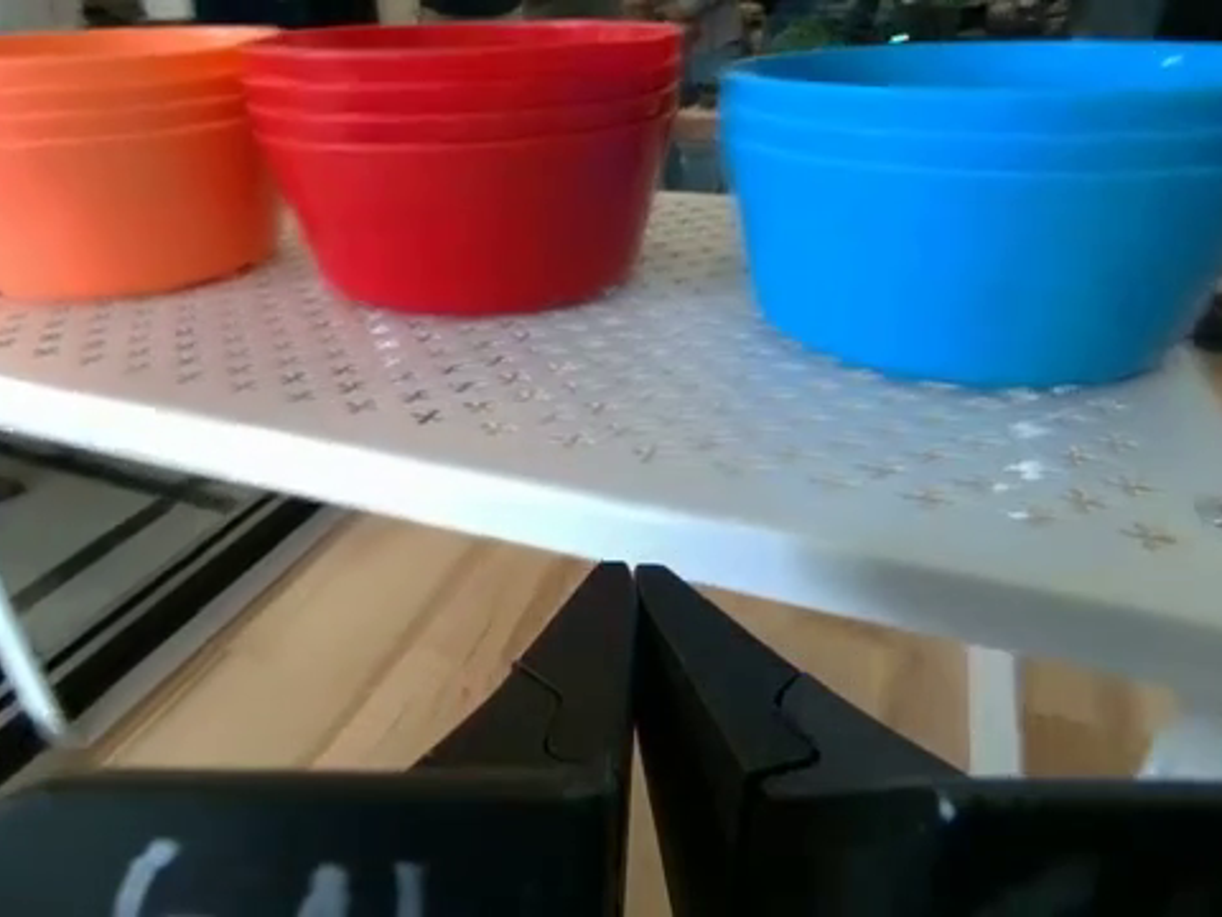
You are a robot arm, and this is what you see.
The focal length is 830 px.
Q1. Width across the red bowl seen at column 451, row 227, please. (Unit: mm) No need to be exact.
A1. approximately 44 mm

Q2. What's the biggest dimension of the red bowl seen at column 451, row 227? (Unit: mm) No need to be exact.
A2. approximately 93 mm

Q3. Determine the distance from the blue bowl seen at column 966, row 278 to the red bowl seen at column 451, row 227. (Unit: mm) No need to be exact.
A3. approximately 116 mm

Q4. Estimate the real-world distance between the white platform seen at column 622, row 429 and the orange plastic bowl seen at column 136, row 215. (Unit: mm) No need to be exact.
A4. approximately 163 mm

